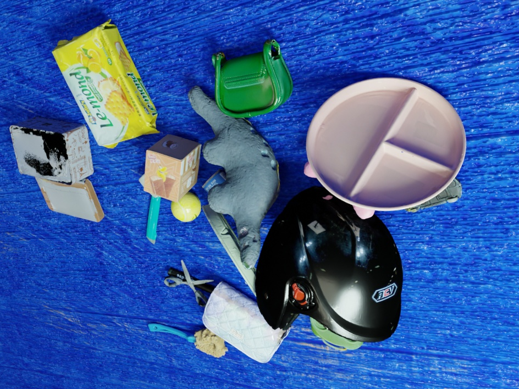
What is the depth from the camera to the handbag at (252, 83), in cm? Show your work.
Opposite edges: (215, 98), (291, 78)
Physical size parallel to the image plane ≈ 13.8 cm
Size in pixels = √((291 − 215)² + (98 − 78)²) = 79 px
Focal length ≈ 500 px
Distance from the camera = focal length × physical size ÷ size in pixels = 500 × 13.8 ÷ 79 = 87.3 cm
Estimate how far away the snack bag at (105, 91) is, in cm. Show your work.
Opposite edges: (83, 33), (133, 138)
Physical size parallel to the image plane ≈ 23.8 cm
Size in pixels = √((133 − 83)² + (138 − 33)²) = 116 px
Distance from the camera = focal length × physical size ÷ size in pixels = 500 × 23.8 ÷ 116 = 102.6 cm
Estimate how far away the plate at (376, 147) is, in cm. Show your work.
Opposite edges: (306, 147), (465, 147)
Physical size parallel to the image plane ≈ 24.0 cm
Size in pixels = 465 − 306 = 159 px
Distance from the camera = focal length × physical size ÷ size in pixels = 500 × 24.0 ÷ 159 = 75.5 cm
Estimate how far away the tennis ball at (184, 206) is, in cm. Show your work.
Opposite edges: (173, 216), (199, 200)
Physical size parallel to the image plane ≈ 6.5 cm
Size in pixels = √((199 − 173)² + (216 − 200)²) = 31 px
Distance from the camera = focal length × physical size ÷ size in pixels = 500 × 6.5 ÷ 31 = 104.8 cm
